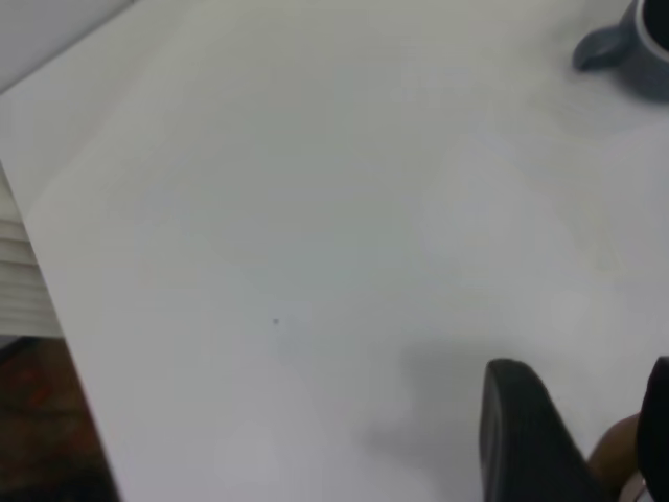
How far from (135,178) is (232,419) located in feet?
0.909

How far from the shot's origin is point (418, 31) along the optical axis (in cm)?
61.5

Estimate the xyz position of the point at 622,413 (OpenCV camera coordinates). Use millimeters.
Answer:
(233, 128, 536)

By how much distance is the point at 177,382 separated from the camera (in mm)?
653

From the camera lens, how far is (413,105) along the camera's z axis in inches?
24.04

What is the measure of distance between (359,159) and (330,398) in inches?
9.13

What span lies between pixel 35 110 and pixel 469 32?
0.490 metres

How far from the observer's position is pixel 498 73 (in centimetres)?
59.0

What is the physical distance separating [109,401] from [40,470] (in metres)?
1.378

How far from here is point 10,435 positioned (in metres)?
1.869

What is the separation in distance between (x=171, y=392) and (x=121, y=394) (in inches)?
2.29

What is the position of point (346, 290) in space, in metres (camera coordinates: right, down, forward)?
(0.005, 0.030, 0.613)

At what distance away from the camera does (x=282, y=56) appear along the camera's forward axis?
2.147 ft

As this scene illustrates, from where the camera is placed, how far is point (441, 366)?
1.907 ft

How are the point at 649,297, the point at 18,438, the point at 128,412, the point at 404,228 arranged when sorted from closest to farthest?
1. the point at 649,297
2. the point at 404,228
3. the point at 128,412
4. the point at 18,438

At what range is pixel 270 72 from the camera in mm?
657

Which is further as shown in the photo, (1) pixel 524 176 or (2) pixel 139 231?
(2) pixel 139 231

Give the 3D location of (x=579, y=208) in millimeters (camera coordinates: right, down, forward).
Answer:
(207, -44, 561)

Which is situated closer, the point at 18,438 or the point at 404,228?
the point at 404,228

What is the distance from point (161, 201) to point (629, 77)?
465mm

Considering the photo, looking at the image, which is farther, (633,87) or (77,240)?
(77,240)

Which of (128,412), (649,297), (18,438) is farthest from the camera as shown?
(18,438)

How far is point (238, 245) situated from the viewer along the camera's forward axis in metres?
0.649
